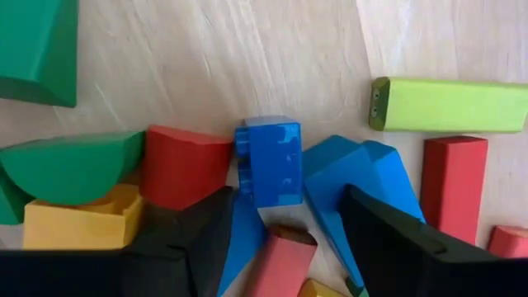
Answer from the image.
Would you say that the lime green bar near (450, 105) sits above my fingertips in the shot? Yes
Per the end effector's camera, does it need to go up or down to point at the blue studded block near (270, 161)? Up
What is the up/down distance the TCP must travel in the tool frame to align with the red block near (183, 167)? Up 1.6 centimeters
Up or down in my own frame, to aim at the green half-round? Up
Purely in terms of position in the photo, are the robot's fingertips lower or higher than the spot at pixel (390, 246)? Higher
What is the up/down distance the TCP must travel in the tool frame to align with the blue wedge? Up 0.9 centimeters
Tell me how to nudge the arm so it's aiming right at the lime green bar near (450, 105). Right 7.1 centimeters, up 3.3 centimeters
